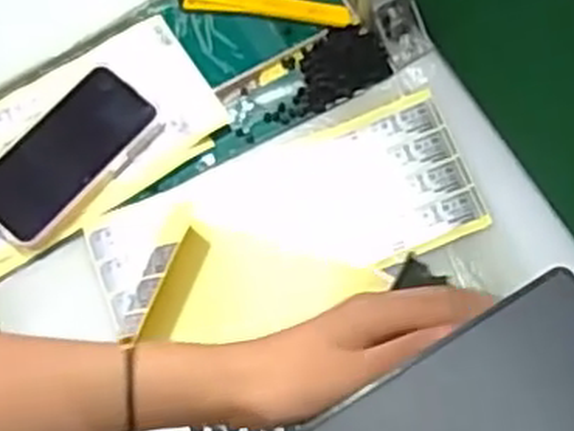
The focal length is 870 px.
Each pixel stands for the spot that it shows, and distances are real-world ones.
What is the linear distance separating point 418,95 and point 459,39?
0.161m

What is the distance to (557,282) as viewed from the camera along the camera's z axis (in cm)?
26.1

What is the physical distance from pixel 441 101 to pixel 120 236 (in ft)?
0.866

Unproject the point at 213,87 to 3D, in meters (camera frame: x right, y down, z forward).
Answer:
(-0.056, -0.099, 0.709)

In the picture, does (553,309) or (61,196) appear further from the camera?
(61,196)

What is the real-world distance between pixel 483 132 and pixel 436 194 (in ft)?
0.247

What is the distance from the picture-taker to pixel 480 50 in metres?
0.815

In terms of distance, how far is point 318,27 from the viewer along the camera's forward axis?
71.8 cm

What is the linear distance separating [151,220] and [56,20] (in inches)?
7.61

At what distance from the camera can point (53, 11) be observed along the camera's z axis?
75.0 centimetres

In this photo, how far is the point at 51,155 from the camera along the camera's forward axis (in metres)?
0.698

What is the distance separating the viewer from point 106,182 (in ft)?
2.251

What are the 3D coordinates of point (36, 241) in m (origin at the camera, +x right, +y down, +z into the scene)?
(-0.184, 0.020, 0.674)

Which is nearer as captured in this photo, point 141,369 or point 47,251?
point 141,369

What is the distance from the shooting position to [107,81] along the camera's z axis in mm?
716

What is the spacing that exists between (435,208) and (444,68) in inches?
4.62

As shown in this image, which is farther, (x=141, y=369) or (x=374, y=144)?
(x=374, y=144)

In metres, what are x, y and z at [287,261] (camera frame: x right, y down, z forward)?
(0.001, 0.034, 0.646)

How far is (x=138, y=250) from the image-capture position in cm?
66.7

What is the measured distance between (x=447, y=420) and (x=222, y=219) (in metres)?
0.420

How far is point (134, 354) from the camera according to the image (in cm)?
41.1

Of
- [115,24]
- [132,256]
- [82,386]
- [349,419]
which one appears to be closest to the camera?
[349,419]

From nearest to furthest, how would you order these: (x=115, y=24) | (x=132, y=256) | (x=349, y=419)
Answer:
(x=349, y=419), (x=132, y=256), (x=115, y=24)
